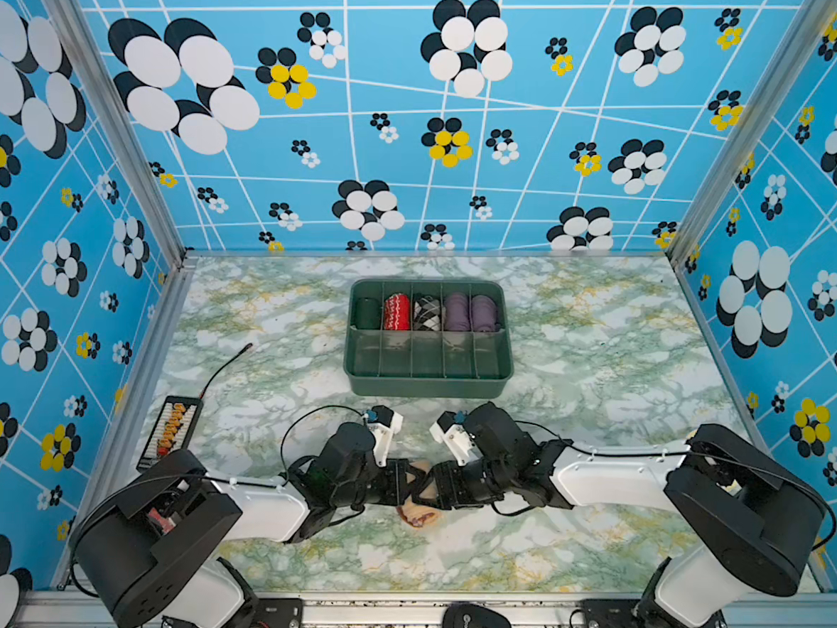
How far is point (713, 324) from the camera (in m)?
1.13
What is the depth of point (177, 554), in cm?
44.2
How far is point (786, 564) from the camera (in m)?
0.43
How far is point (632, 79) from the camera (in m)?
0.94
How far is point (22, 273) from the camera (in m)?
0.77
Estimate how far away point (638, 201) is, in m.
1.13
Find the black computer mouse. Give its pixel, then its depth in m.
(469, 627), 0.727 m
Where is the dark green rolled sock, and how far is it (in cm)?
(368, 311), 105.0 cm
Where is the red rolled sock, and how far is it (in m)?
(398, 307), 1.049 m
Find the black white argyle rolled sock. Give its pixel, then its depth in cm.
(426, 308), 104.4 cm
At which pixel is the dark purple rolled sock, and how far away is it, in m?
(483, 307), 1.046 m
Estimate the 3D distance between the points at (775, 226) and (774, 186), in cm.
7.9
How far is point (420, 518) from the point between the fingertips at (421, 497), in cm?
3.5
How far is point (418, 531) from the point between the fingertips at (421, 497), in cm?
5.0
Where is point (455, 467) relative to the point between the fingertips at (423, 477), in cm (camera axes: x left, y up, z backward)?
-4.3, 4.1, 7.7
